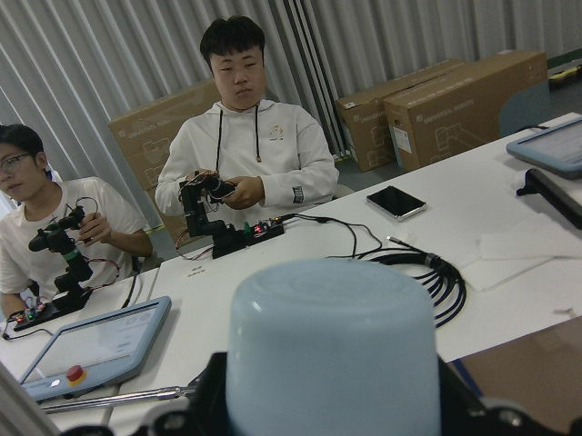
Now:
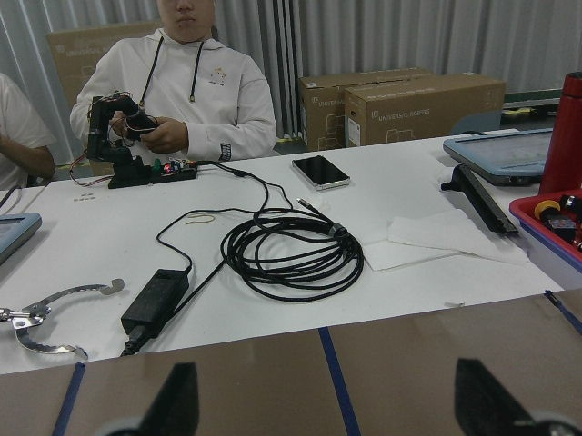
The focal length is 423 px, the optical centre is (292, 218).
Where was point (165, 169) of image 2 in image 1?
[257, 230]
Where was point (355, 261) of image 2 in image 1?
[457, 285]
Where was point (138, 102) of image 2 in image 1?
[216, 174]
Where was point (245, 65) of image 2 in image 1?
[297, 115]
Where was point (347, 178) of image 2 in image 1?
[424, 204]
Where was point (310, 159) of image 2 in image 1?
[382, 191]
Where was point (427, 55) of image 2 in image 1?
[456, 44]
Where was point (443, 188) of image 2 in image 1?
[518, 194]
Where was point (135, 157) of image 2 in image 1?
[228, 226]
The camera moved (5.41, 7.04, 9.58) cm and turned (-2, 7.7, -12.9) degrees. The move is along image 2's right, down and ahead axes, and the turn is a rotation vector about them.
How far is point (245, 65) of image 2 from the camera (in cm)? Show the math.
In image 1: (297, 115)
Lens distortion: small
Corrected for the turn = (297, 115) rotated by (2, -7.7, 12.9) degrees = (265, 96)
Parallax in y = 96 − 65 = 31 px
Pixels from centre = 96 − 218 = -122 px
Depth = (focal length × move down − pixels from centre × move ahead) / parallax = (423 × 7.04 − (-122) × 9.58) / 31 = (2977.92 − (-1168.76)) / 31 = 4146.68 / 31 = 133.8 cm
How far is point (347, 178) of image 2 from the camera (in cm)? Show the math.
In image 1: (424, 204)
Lens distortion: small
Corrected for the turn = (424, 204) rotated by (2, -7.7, 12.9) degrees = (366, 213)
Parallax in y = 213 − 178 = 35 px
Pixels from centre = 213 − 218 = -5 px
Depth = (focal length × move down − pixels from centre × move ahead) / parallax = (423 × 7.04 − (-5) × 9.58) / 35 = (2977.92 − (-47.9)) / 35 = 3025.82 / 35 = 86.5 cm
